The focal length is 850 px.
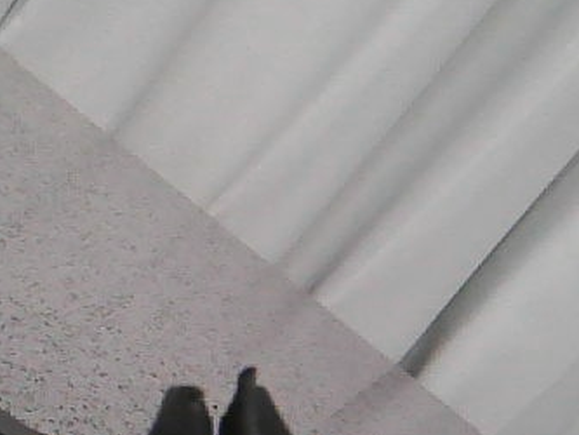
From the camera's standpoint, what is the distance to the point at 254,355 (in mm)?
473

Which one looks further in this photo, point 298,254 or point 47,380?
point 298,254

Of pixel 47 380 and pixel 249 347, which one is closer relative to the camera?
pixel 47 380

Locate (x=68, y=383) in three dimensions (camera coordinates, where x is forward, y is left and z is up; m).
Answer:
(0.310, 0.081, -0.061)

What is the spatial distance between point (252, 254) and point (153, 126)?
0.393 feet

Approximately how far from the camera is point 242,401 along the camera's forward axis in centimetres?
10.7

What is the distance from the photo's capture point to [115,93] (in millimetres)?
587

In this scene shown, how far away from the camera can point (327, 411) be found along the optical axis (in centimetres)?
49.2

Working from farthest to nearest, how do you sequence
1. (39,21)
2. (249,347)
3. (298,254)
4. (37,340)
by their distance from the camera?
(298,254) > (39,21) > (249,347) > (37,340)

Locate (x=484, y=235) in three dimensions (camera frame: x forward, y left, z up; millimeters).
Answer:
(668, -147, -14)

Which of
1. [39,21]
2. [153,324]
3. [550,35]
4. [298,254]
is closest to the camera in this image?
[153,324]

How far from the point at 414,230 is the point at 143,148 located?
0.209m

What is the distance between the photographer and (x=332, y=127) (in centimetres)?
60.4

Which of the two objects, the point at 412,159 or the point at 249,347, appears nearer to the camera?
the point at 249,347

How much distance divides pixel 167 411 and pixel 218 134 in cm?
52.3

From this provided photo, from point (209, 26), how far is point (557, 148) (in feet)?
0.880

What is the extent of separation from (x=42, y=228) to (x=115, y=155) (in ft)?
0.591

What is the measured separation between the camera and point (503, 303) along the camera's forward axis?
0.692 meters

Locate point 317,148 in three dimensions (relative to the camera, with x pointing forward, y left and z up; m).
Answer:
(0.610, -0.020, 0.049)

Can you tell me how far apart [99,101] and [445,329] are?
33.2 cm

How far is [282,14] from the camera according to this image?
23.71 inches

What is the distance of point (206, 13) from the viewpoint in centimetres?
59.2

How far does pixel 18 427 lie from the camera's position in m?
0.258
